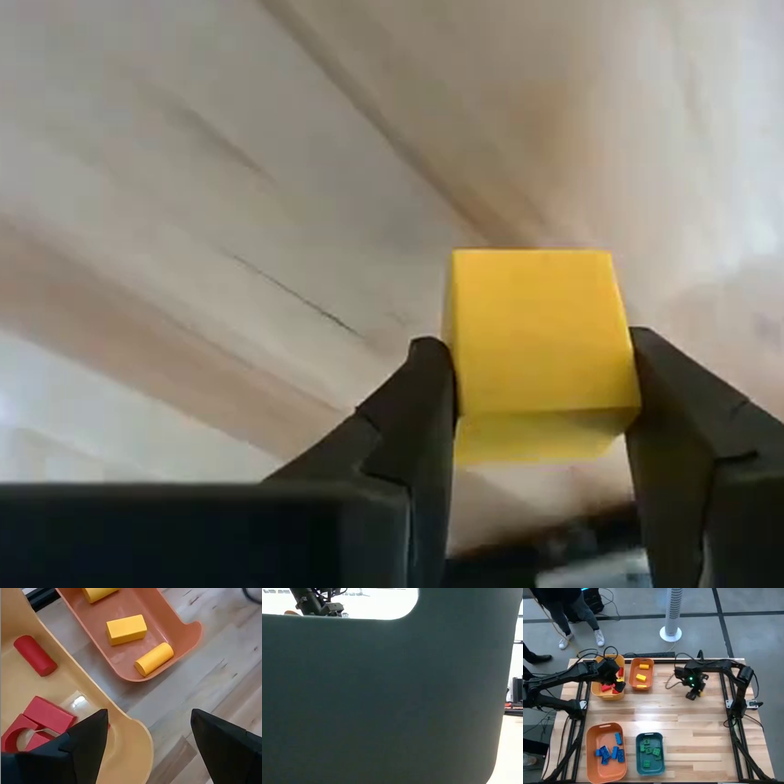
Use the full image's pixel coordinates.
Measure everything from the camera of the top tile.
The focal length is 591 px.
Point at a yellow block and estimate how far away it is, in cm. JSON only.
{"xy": [537, 352], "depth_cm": 9.4}
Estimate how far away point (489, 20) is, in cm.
9.0
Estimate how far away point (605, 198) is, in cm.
11.8
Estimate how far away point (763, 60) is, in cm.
9.7
